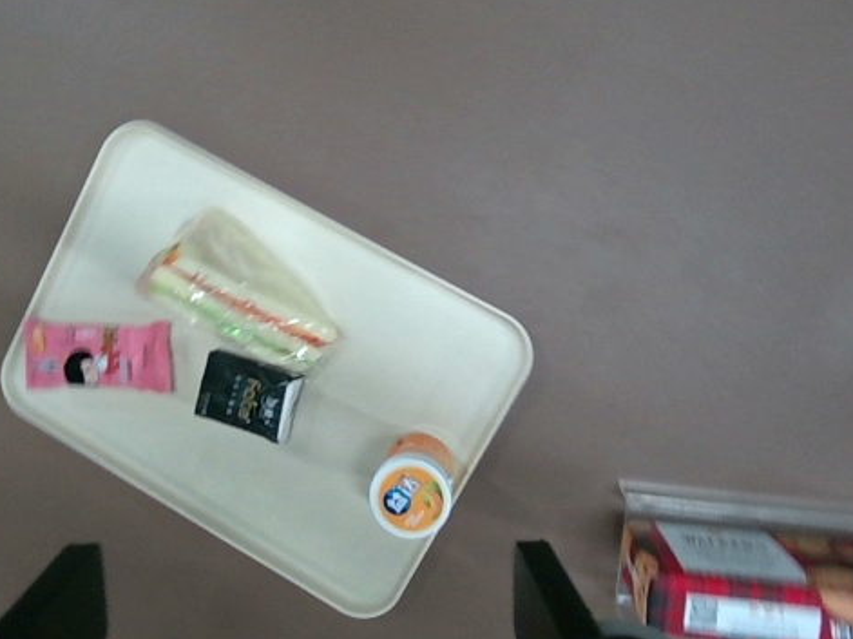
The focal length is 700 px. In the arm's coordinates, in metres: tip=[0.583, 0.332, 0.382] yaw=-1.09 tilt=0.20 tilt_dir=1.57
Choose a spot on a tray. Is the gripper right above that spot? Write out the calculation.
Tray: at (426, 361)
Where the gripper would land: (440, 360)
Gap right in the picture ≈ -0.011 m
Gap up in the picture ≈ 0.000 m
Picture right, in the arm's axes = (cos(yaw), sin(yaw)) = (cos(-1.09), sin(-1.09)) = (0.462, -0.887)
Picture up, in the arm's axes = (-sin(yaw), cos(yaw)) = (0.887, 0.462)
Move = gap right × picture right + gap up × picture up = -0.011 × (0.462, -0.887) + 0.000 × (0.887, 0.462) = (-0.005, 0.010) m
Goal = tip + move = (0.583, 0.332) + (-0.005, 0.010) = (0.578, 0.342) m
Length of the move = √((-0.005)² + 0.010²) = 0.011 m
Lined up (within 0.02 m)? 0.011 < 0.02, so yes
